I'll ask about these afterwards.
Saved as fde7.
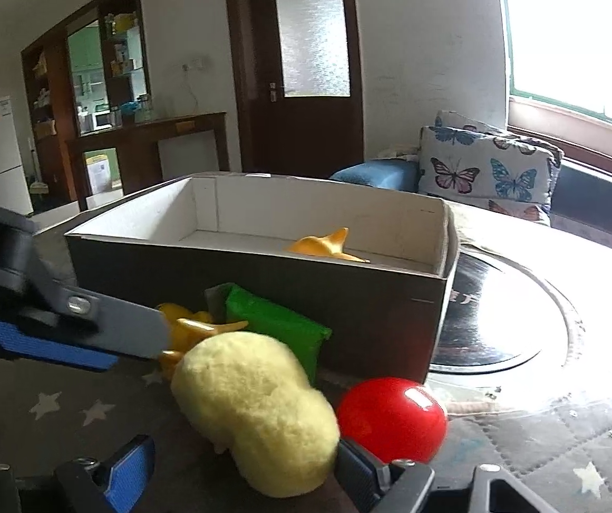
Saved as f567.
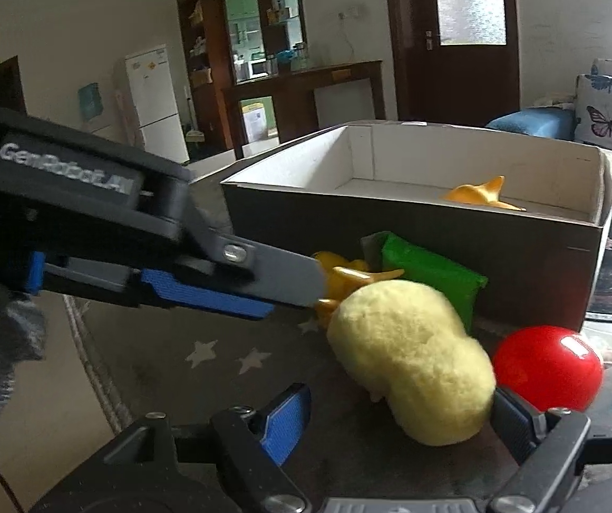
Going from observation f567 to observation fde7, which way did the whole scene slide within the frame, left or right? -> left
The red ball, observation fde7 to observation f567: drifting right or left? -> right
